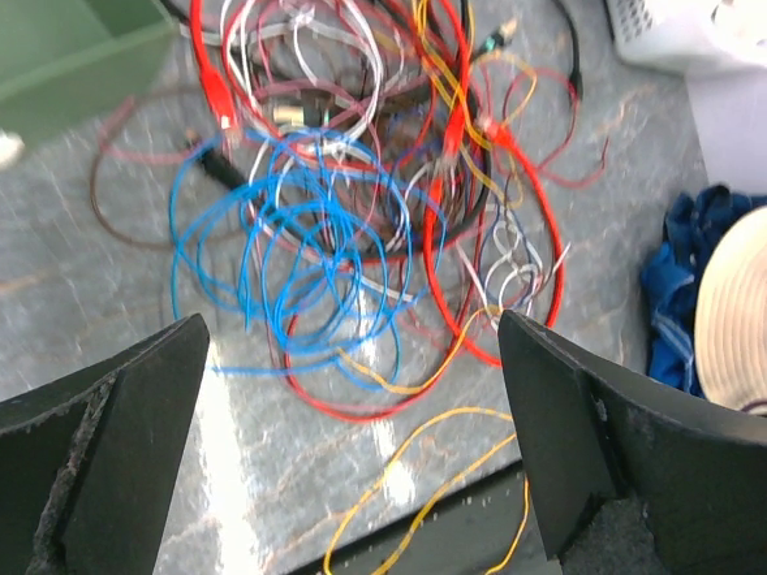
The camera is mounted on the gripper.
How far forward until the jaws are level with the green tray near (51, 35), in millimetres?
Measured along the approach axis, the fingertips are short of the green tray by 176 mm.
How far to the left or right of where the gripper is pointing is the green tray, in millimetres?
The TCP must translate sideways to align with the green tray, by 155 mm to the left.
